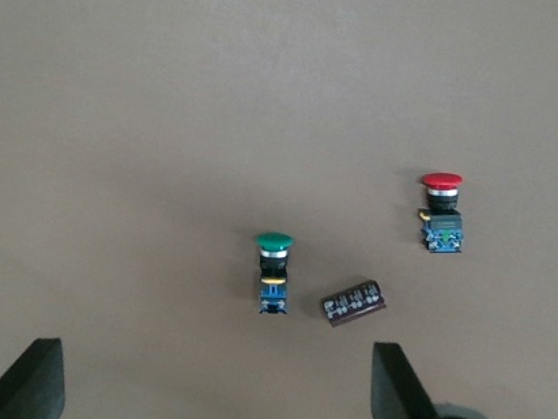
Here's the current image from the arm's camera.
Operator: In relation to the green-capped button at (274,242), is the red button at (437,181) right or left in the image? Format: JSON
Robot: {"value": "right"}
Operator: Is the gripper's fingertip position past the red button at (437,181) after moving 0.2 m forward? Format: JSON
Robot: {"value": false}
